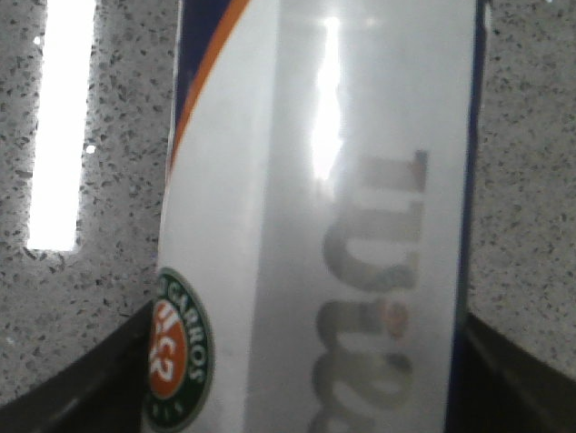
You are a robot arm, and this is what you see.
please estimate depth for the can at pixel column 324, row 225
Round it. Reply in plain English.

0.08 m, roughly.

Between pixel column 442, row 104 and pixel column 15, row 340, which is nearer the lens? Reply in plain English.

It's pixel column 442, row 104.

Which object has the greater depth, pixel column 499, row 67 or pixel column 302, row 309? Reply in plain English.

Pixel column 499, row 67, by depth.

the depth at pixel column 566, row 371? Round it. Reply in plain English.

Estimated at 0.20 m.

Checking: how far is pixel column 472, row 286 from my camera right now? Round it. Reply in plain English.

I'd estimate 0.18 m.

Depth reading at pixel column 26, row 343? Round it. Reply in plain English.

It's 0.14 m away.

